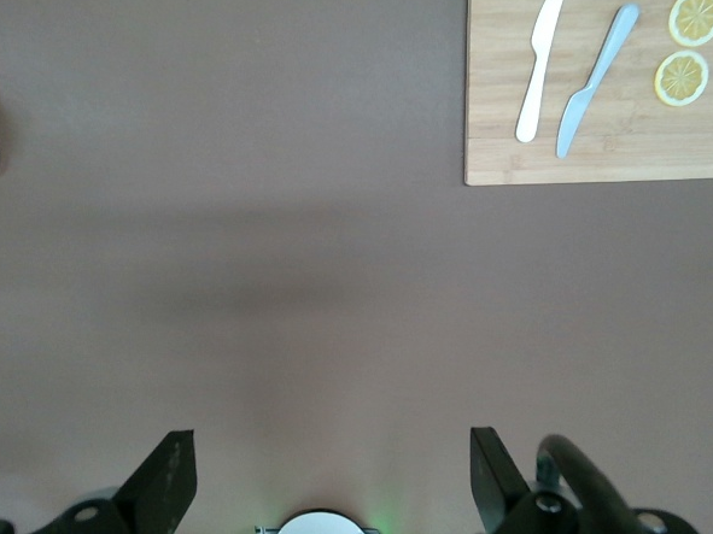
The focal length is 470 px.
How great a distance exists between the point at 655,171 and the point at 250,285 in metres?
0.52

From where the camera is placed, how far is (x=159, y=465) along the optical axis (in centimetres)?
12.6

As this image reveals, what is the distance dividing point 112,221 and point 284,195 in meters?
0.22

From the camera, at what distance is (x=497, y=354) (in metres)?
0.63

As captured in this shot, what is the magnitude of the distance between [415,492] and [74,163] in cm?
64.7

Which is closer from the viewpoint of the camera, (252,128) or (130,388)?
(252,128)

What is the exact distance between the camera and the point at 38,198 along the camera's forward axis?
1.920 feet

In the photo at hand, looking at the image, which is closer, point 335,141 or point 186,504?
point 186,504

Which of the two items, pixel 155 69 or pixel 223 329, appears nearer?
pixel 155 69

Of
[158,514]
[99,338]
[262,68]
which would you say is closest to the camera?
[158,514]

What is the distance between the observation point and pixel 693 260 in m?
0.59

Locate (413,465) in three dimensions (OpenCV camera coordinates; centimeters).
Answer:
(8.3, 29.1, 68.0)

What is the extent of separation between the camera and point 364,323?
621mm

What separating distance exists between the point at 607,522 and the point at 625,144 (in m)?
0.57

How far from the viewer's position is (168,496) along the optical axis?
130 mm

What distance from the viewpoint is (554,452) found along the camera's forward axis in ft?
0.37

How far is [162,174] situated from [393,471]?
520mm

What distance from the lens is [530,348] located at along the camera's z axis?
626 mm

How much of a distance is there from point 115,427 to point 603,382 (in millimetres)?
695

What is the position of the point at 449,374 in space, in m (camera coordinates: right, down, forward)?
(0.128, 0.147, 0.639)

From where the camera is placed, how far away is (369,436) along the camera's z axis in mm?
668

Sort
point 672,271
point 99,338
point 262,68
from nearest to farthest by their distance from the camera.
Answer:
point 262,68 → point 672,271 → point 99,338

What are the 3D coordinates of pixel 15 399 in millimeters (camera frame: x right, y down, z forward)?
(-484, 188, 664)
